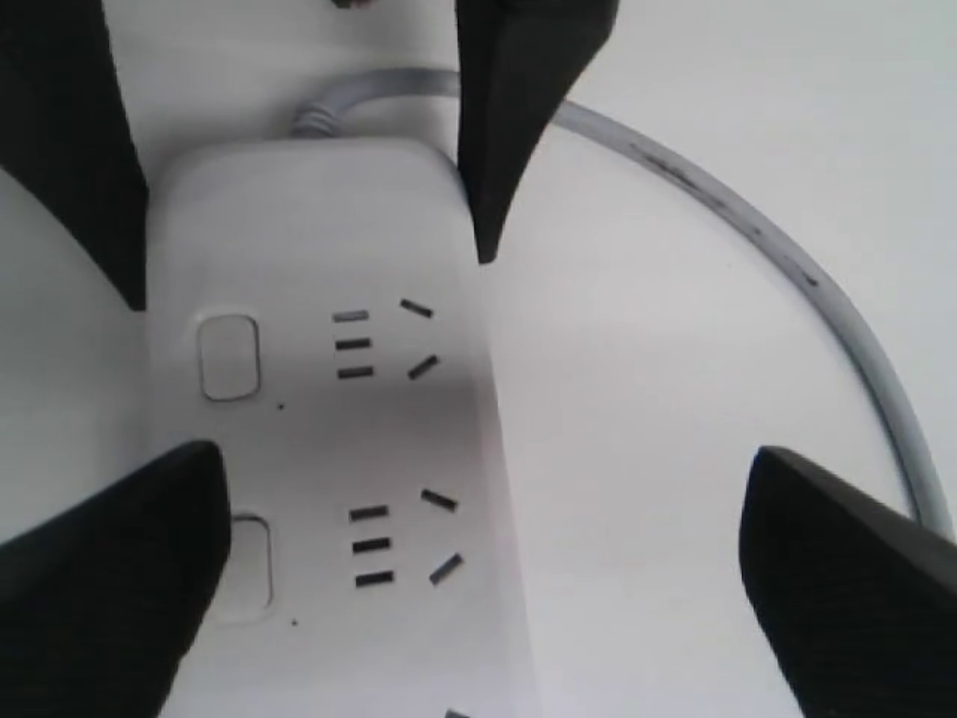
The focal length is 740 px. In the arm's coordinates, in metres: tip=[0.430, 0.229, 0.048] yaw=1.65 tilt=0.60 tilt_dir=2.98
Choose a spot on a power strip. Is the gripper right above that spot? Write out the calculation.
Power strip: at (317, 337)
Spot straight below the gripper: (457, 526)
Gap right in the picture ≈ -0.030 m
Gap up in the picture ≈ 0.038 m
Picture right, in the arm's axes = (cos(yaw), sin(yaw)) = (cos(1.65), sin(1.65)) = (-0.079, 0.997)
Picture up, in the arm's axes = (-sin(yaw), cos(yaw)) = (-0.997, -0.079)
Move = gap right * picture right + gap up * picture up = -0.030 * (-0.079, 0.997) + 0.038 * (-0.997, -0.079) = (-0.036, -0.033) m
Goal = tip + move = (0.430, 0.229) + (-0.036, -0.033) = (0.394, 0.196) m
Distance to move = sqrt((-0.036)^2 + (-0.033)^2) = 0.049 m
Lined up (within 0.02 m)? 0.049 >= 0.02, so no
